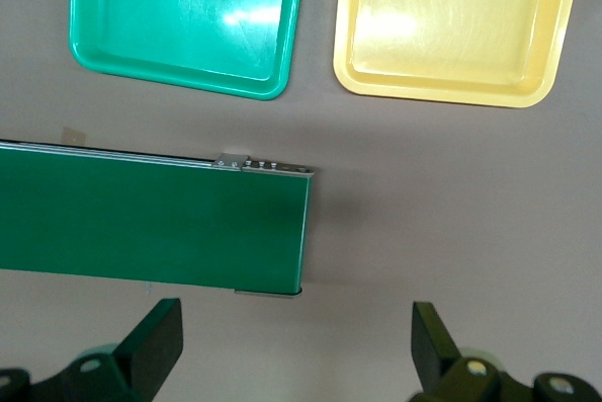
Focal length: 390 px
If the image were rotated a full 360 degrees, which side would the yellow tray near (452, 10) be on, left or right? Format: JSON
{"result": "right"}
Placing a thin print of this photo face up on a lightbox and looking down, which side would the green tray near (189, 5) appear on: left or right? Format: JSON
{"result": "left"}
